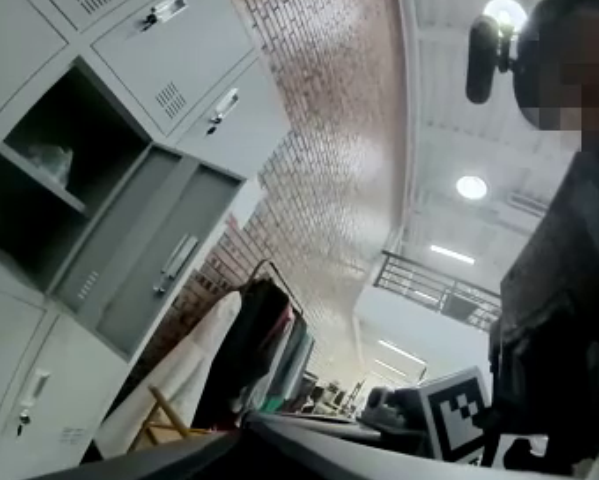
i need the depth for the surface at (346, 262)
Measure in metres. Digits only.
3.6

what depth is the surface at (184, 415) at
Measure in metres. Digits only.
0.9

Give the depth of the surface at (432, 140) relative to the camera. Measure in metres. Digits only.
4.6

